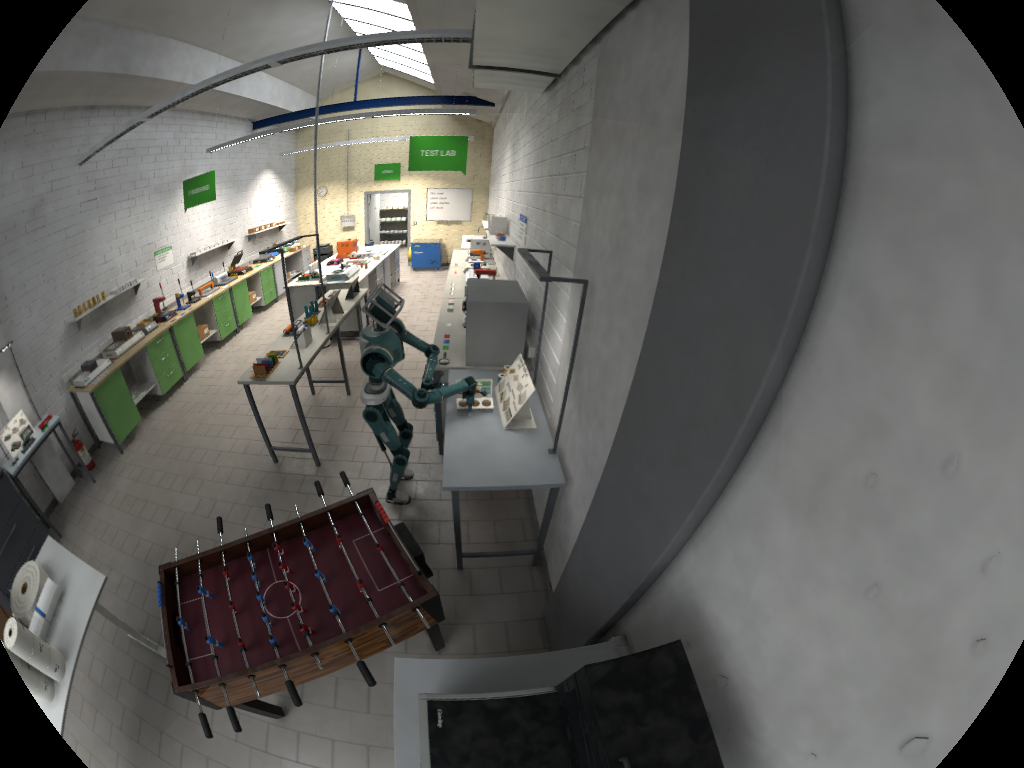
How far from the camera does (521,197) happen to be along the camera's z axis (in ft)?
10.100

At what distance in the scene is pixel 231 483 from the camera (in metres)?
2.240

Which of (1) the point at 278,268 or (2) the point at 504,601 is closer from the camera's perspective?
(2) the point at 504,601

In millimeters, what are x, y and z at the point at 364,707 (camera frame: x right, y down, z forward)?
(-785, 1722, 1135)

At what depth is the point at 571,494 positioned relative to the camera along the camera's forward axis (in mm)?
1601

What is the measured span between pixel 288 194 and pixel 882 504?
34.107ft

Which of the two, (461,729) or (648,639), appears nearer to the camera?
(461,729)

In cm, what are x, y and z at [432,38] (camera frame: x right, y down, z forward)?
(-52.9, -229.9, 142.3)

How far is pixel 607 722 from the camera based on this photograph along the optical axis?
34.9 centimetres

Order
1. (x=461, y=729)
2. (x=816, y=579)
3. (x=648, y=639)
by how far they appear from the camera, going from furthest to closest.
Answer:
(x=648, y=639)
(x=461, y=729)
(x=816, y=579)

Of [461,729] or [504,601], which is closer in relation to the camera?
[461,729]

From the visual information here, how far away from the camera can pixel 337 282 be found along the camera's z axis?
167.68 inches

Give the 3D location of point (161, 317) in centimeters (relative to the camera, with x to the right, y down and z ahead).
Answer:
(-489.2, -92.8, 296.1)

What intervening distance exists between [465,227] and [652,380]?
28.830 ft

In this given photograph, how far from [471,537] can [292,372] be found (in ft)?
5.899

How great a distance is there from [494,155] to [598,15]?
276.67 inches

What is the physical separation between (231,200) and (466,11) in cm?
570.5

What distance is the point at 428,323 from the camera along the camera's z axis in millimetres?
5379

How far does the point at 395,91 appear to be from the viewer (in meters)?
6.123

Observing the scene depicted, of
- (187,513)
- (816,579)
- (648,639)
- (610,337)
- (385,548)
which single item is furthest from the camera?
(187,513)

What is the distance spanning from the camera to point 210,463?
2.355 meters

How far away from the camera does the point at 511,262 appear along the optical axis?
3760 mm

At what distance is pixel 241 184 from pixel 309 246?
268.8cm
